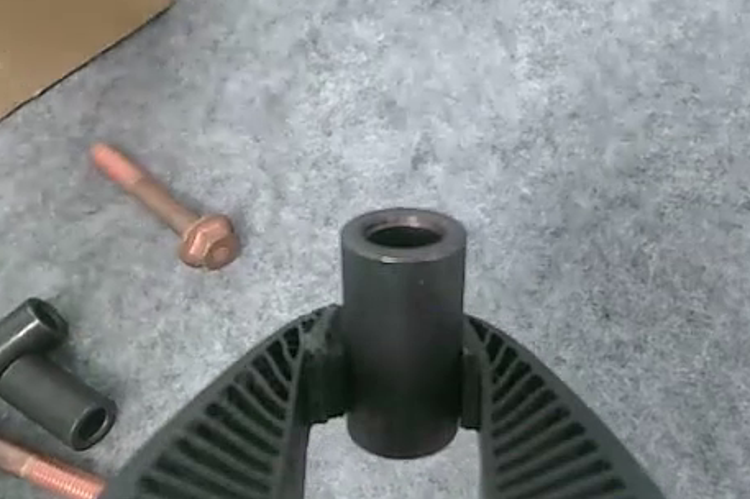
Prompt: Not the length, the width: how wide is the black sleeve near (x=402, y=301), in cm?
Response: roughly 1.8 cm

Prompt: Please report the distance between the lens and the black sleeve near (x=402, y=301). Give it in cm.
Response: roughly 10.0 cm

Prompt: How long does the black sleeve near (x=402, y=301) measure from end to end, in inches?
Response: roughly 1.6 in

